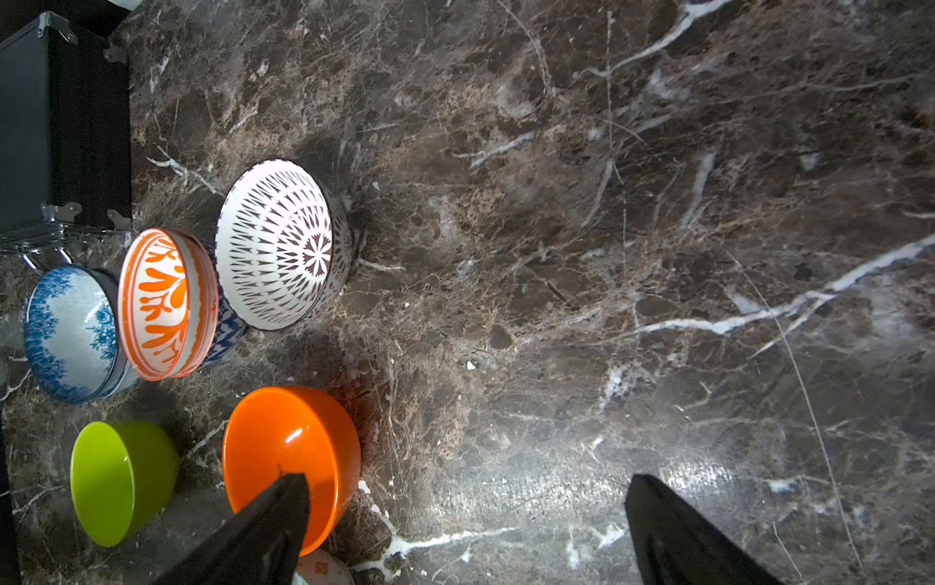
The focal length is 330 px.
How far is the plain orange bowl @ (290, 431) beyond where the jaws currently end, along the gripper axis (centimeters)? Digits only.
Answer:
13.6
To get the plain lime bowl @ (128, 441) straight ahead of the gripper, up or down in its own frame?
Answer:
down
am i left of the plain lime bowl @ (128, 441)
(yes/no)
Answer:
no
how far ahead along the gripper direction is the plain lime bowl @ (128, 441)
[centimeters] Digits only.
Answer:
15.9
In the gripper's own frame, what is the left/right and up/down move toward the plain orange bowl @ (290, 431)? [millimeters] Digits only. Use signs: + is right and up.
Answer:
-146, -126
